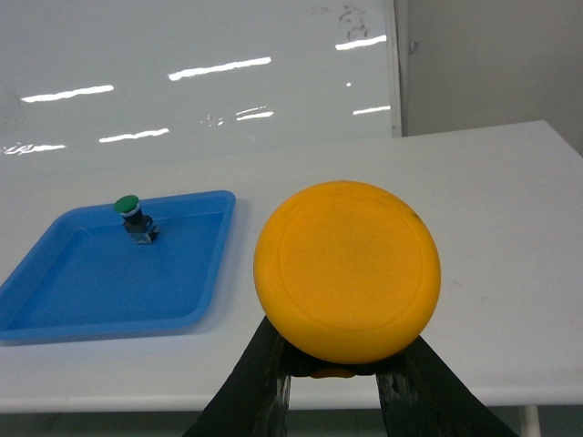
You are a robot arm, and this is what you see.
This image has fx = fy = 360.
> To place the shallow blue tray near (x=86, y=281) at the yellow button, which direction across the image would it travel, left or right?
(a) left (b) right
b
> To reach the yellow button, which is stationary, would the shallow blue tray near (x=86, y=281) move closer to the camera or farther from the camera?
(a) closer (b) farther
a
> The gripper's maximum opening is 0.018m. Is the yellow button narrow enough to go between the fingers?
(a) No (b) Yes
a
